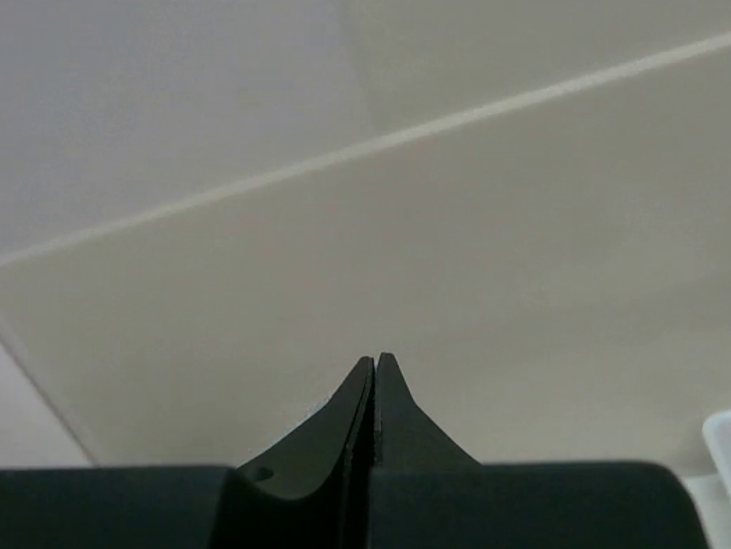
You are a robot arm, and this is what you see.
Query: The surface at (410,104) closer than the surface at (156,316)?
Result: Yes
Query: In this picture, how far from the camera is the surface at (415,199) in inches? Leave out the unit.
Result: 23.3
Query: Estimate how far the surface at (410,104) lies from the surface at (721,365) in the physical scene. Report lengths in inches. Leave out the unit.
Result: 18.7
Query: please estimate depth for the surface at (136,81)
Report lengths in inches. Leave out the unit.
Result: 23.6
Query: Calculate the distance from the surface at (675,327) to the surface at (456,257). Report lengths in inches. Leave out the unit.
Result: 10.5
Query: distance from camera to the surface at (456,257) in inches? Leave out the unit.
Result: 24.3
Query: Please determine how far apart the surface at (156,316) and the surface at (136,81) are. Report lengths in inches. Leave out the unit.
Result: 12.0
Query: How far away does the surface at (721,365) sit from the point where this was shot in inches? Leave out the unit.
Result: 24.6
